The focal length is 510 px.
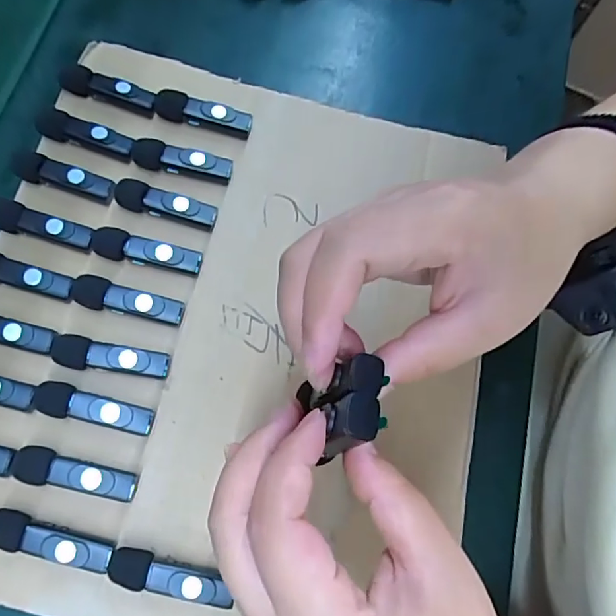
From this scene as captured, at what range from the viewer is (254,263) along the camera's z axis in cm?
32.1

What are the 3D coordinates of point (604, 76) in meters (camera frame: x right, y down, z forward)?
(0.360, -0.286, 0.692)

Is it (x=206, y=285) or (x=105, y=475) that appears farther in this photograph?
(x=206, y=285)

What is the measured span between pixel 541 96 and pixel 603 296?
0.216 metres

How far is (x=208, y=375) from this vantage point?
0.972 ft

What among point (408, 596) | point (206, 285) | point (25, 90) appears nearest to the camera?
point (408, 596)

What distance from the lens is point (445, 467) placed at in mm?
293

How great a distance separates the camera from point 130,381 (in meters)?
0.285

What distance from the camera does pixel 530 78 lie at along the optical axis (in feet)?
1.374

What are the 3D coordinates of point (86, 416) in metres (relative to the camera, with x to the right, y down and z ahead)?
(-0.121, 0.059, 0.265)

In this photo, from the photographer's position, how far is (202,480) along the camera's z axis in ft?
0.911

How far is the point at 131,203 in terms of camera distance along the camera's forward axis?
1.030 ft

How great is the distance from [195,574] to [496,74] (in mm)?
413

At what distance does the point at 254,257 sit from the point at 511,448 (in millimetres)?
200

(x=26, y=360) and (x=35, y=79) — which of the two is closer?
(x=26, y=360)

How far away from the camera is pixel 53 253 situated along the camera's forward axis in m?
0.303

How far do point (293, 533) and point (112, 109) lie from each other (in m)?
0.308

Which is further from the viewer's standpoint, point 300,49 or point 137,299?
point 300,49

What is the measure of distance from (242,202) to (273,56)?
0.473 feet

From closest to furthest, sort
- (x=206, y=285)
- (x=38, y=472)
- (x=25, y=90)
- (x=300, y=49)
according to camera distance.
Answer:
(x=38, y=472) < (x=206, y=285) < (x=25, y=90) < (x=300, y=49)

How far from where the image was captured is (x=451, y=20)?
0.444 m

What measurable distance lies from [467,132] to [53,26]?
33.7 centimetres

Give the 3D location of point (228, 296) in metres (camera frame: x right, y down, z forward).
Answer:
(-0.051, -0.007, 0.312)
